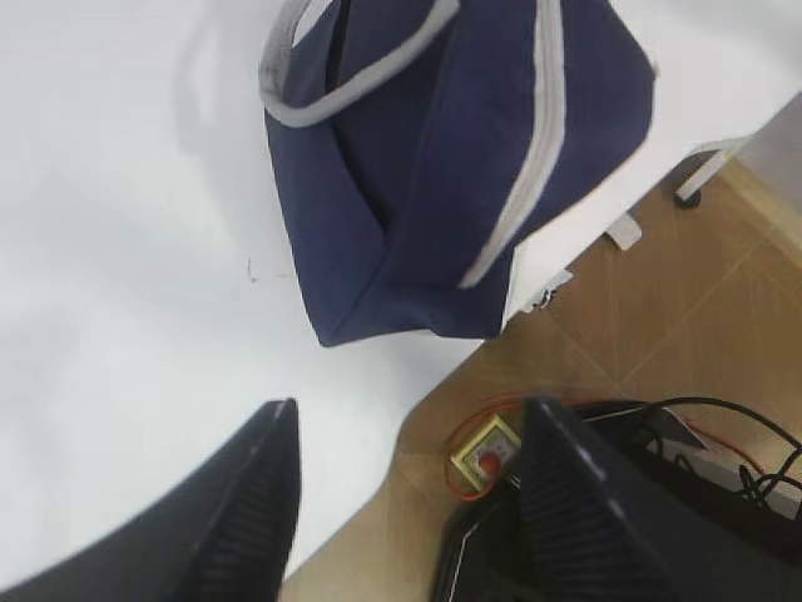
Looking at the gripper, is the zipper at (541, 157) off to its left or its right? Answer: right
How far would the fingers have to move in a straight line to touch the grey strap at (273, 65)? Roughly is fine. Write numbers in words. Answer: three hundred thirty-one millimetres
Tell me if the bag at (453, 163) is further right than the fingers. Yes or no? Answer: yes
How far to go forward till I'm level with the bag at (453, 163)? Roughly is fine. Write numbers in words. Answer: one hundred eighty-eight millimetres
